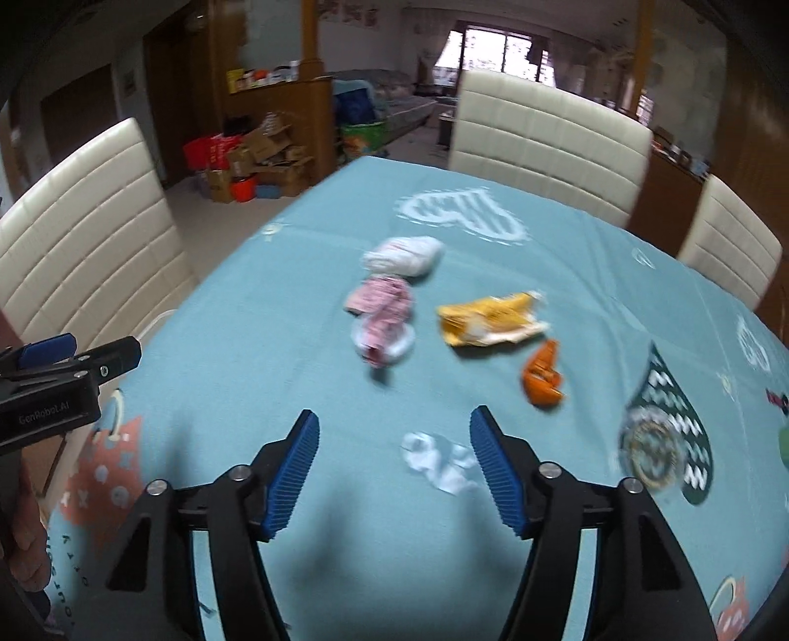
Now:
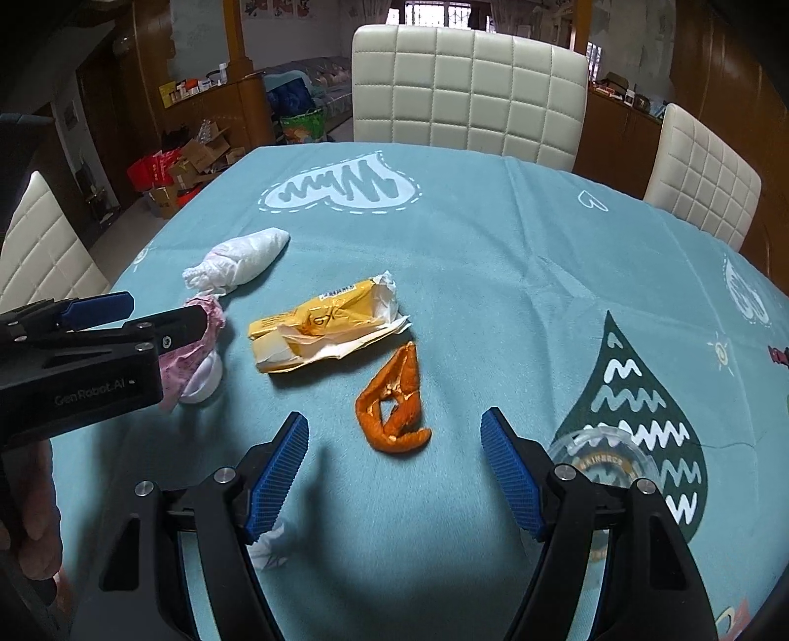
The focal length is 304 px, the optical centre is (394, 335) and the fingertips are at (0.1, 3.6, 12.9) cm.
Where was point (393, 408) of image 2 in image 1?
[544, 379]
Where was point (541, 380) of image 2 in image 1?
[616, 377]
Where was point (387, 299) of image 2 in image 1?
[534, 309]
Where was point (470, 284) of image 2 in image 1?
[572, 309]
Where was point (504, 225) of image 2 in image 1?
[587, 269]
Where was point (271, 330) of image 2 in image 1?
[465, 314]
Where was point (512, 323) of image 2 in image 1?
[599, 339]
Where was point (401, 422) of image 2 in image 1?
[550, 388]
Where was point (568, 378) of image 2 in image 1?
[630, 378]
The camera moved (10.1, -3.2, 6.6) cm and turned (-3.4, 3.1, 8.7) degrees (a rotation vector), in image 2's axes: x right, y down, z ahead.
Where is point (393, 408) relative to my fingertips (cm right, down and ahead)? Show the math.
In image 1: (544, 379)
Lens distortion: too large to triangulate
Depth ≈ 13.7 cm
Right of the camera = (x - centre x) × depth / focal length = (393 - 394) × 13.7 / 304 = 0.0 cm
Down from the camera = (y - centre y) × depth / focal length = (408 - 335) × 13.7 / 304 = 3.3 cm
Offset = (right, down, depth) - fingertips = (0.0, 3.3, 13.7) - (0.1, 3.6, 12.9) = (-0.1, -0.3, 0.8) cm
Between the fingers? maybe
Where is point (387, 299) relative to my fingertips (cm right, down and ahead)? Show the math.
In image 1: (534, 309)
Lens distortion: too large to triangulate
Depth ≈ 17.0 cm
Right of the camera = (x - centre x) × depth / focal length = (387 - 394) × 17.0 / 304 = -0.4 cm
Down from the camera = (y - centre y) × depth / focal length = (299 - 335) × 17.0 / 304 = -2.0 cm
Offset = (right, down, depth) - fingertips = (-0.4, -2.0, 17.0) - (0.1, 3.6, 12.9) = (-0.5, -5.6, 4.1) cm
Between the fingers? no
